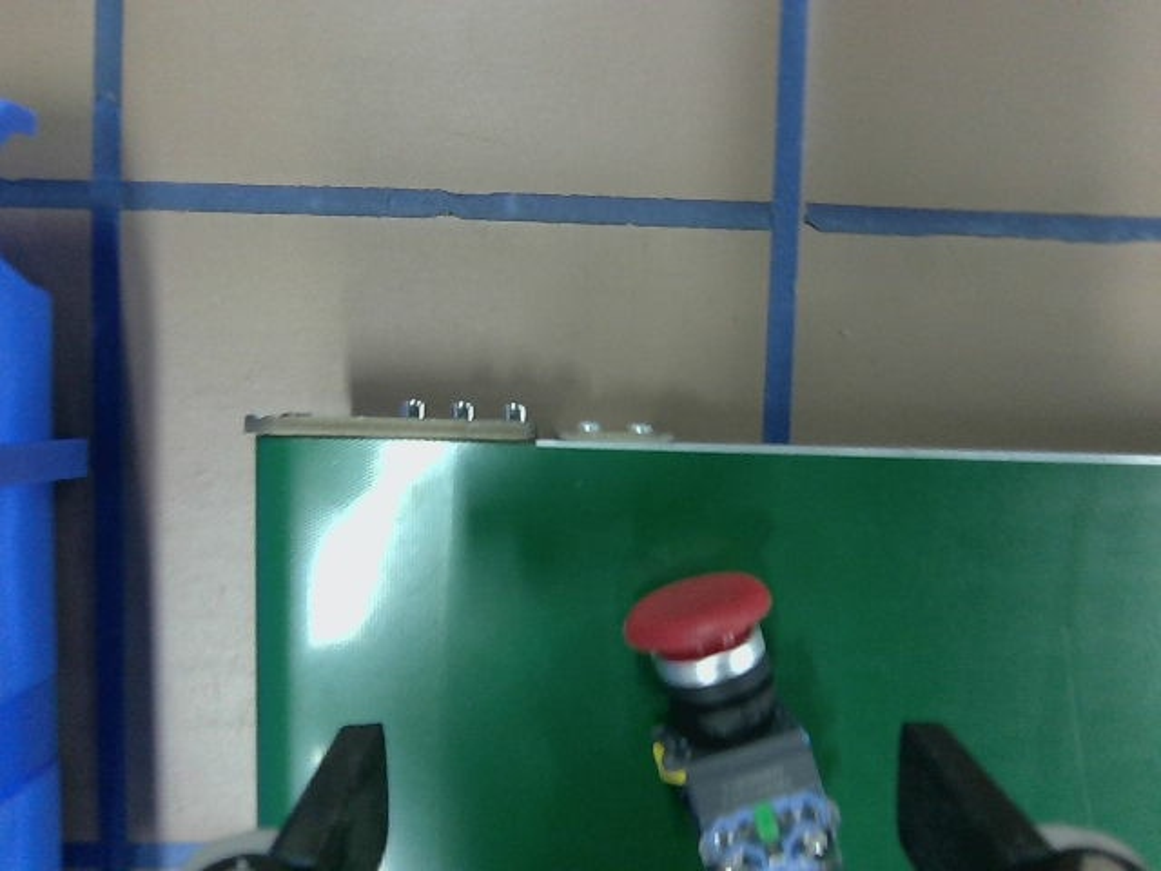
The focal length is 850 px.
5 centimetres: is the red-capped button @ (x=702, y=616) wider than that? Reply YES or NO.
=> NO
how long is the red-capped button @ (x=702, y=616)
No need to be exact. Don't use digits.
=> four centimetres
